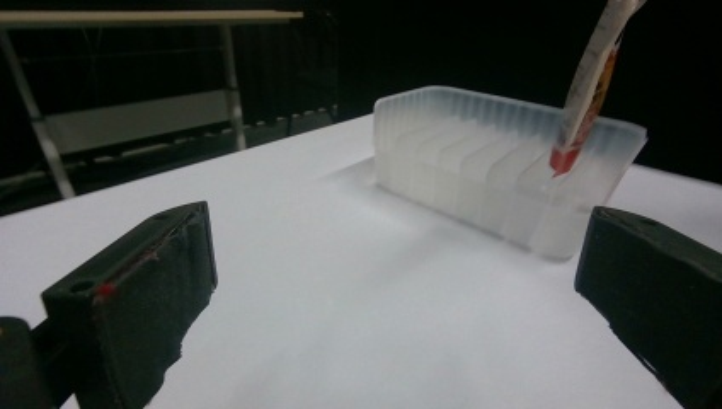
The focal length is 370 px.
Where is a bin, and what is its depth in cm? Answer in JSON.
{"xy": [475, 171], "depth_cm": 32.8}
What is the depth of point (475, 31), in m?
1.064
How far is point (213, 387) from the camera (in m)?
0.203
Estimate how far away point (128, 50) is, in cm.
169.7
